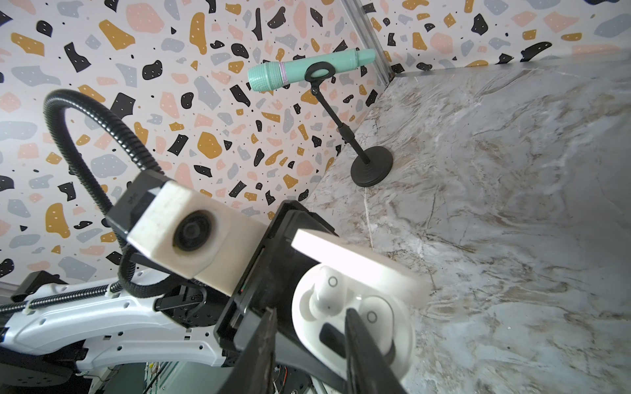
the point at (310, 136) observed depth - 0.72 m
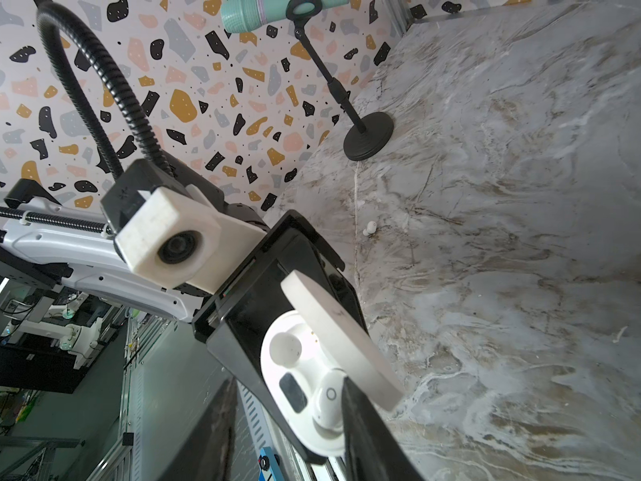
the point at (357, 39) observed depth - 0.73 m
